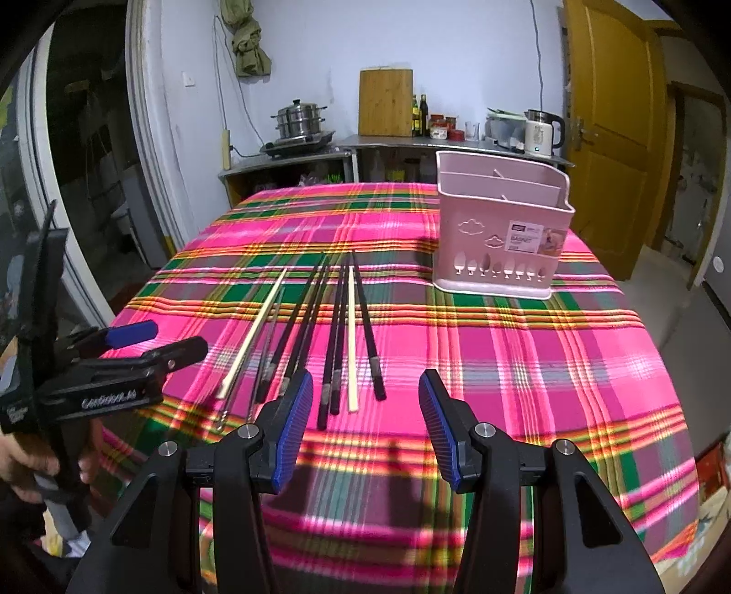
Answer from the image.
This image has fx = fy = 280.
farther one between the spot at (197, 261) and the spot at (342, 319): The spot at (197, 261)
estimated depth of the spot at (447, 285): 304 millimetres
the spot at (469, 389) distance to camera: 208 millimetres
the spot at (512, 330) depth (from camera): 250 millimetres
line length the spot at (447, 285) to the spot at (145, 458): 354 millimetres
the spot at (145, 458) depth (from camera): 162 millimetres
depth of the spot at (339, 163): 1266 millimetres
